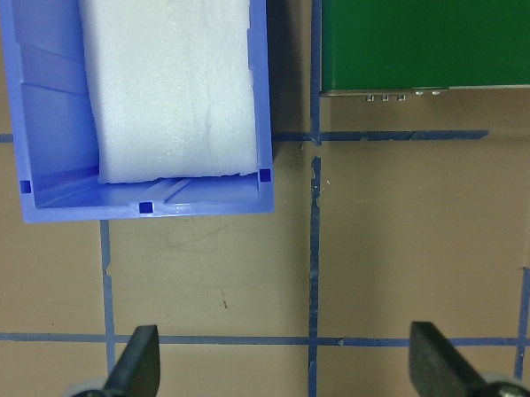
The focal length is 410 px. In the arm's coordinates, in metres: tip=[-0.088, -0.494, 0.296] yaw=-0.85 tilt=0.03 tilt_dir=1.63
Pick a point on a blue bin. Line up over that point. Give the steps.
Blue bin: pixel (56, 148)
Where the gripper would land: (269, 212)
Offset right in the image ≈ -0.185 m
Offset up in the image ≈ 0.076 m
Image right, in the arm's axes = (cos(yaw), sin(yaw)) = (cos(-0.85), sin(-0.85)) = (0.660, -0.751)
Image up, in the arm's axes = (-sin(yaw), cos(yaw)) = (0.751, 0.660)
Move = offset right · image right + offset up · image up = -0.185 · (0.660, -0.751) + 0.076 · (0.751, 0.660) = (-0.065, 0.189) m
Target = tip + move = (-0.088, -0.494) + (-0.065, 0.189) = (-0.153, -0.305) m
Length of the move = √((-0.065)² + 0.189²) = 0.200 m
Lined up before the move (within 0.02 m)? 0.200 ≥ 0.02, so no
